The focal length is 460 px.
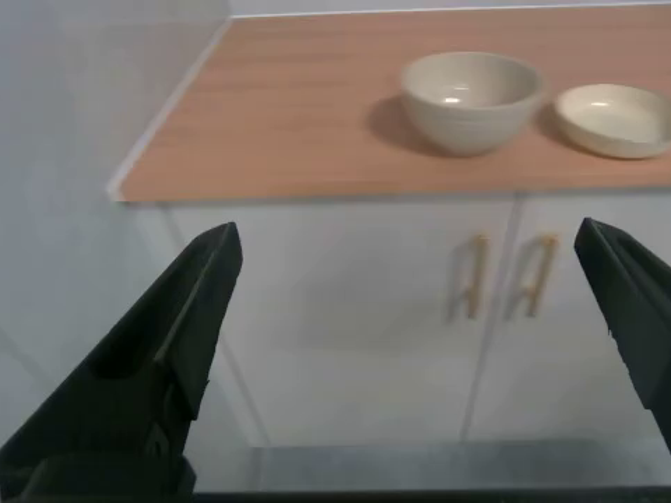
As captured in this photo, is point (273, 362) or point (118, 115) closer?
point (118, 115)

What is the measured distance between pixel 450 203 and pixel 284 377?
0.425 metres

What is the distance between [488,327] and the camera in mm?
631

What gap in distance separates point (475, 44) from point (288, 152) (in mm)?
405

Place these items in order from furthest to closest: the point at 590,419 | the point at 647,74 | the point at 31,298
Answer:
the point at 590,419
the point at 647,74
the point at 31,298

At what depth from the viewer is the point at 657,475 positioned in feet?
2.882

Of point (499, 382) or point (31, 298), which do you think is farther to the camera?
point (499, 382)

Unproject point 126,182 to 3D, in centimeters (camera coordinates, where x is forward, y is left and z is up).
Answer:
(49.4, 21.7, 7.2)

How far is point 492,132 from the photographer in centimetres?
42.2

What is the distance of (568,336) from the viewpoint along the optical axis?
635 mm

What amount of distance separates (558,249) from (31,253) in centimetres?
52.6

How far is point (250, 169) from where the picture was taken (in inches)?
19.23

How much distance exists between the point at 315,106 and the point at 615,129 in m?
0.354

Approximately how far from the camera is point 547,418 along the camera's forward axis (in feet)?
2.693

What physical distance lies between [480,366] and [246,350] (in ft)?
1.194

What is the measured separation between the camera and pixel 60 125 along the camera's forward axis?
1.366 feet

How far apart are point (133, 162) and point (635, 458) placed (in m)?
1.094

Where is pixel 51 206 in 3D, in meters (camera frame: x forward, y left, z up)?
(0.408, 0.241, 0.039)

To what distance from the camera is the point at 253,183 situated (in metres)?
0.474

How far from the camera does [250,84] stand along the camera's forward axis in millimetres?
612

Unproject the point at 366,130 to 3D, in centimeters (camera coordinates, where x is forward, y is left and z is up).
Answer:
(51.4, -3.6, 13.7)

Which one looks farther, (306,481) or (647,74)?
(306,481)

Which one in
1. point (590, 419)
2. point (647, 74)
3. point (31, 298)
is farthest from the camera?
point (590, 419)
